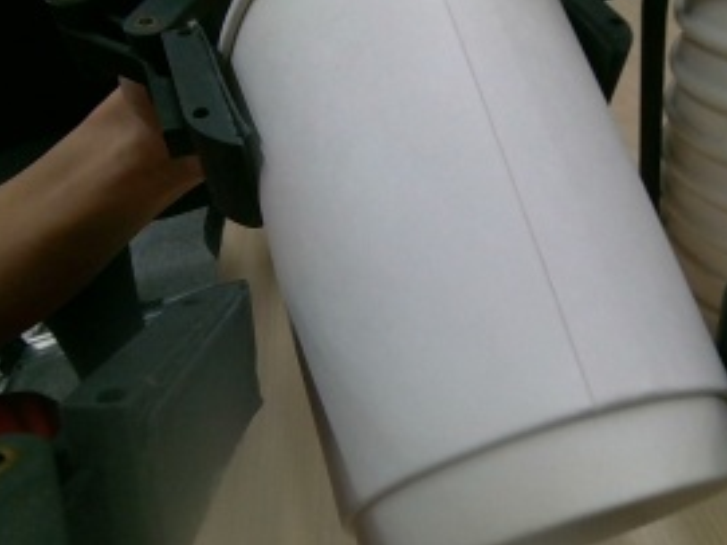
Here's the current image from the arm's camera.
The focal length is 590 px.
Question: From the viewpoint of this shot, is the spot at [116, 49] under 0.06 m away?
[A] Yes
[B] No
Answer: [B]

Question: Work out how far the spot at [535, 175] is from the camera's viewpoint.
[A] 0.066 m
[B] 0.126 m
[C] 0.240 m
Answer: [A]

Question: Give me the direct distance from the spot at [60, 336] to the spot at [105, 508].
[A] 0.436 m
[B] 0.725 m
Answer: [A]

